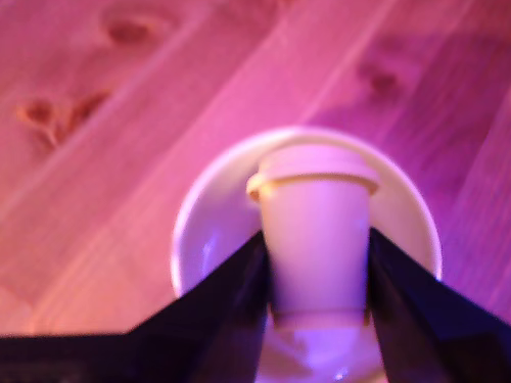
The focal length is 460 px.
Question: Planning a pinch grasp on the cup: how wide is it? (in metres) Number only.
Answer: 0.027

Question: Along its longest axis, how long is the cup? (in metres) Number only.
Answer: 0.044

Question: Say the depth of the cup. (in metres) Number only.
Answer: 0.116

